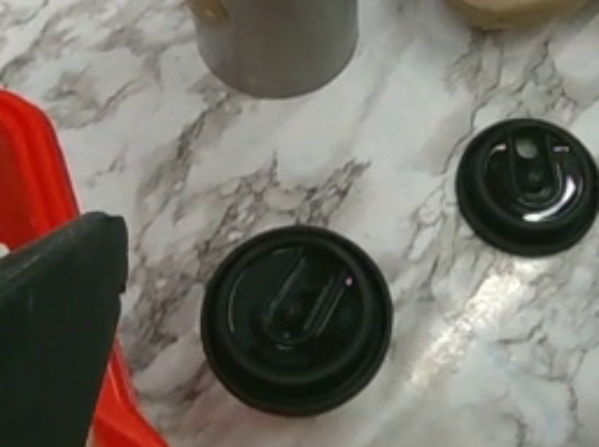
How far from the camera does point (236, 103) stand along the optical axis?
58.5 cm

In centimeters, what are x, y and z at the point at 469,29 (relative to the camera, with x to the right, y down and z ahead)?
(11.4, -13.0, 59.8)

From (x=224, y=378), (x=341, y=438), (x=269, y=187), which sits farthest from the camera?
(x=269, y=187)

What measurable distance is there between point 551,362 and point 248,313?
0.624 feet

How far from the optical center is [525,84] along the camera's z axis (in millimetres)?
581

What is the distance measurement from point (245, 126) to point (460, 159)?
135 mm

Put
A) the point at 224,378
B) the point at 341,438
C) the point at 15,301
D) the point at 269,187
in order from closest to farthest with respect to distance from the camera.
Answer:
the point at 15,301 < the point at 224,378 < the point at 341,438 < the point at 269,187

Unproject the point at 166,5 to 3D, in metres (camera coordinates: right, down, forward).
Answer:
(-0.088, -0.146, 0.614)

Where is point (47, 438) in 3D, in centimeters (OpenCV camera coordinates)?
(-3.2, 2.8, 12.7)

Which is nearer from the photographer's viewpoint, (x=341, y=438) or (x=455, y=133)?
(x=341, y=438)

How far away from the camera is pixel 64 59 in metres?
0.601

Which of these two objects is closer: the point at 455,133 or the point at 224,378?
the point at 224,378

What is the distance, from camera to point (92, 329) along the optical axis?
5.60 inches

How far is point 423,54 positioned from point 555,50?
0.090m

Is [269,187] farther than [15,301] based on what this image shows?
Yes

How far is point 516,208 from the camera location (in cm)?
53.0

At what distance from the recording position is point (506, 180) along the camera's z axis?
53.6cm

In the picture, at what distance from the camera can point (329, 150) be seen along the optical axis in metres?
0.570

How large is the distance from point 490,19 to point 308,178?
14.8 centimetres

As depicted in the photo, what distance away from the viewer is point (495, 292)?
53.2 centimetres

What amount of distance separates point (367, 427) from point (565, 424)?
10.9 centimetres

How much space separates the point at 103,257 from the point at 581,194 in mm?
434

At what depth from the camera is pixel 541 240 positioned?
0.531m
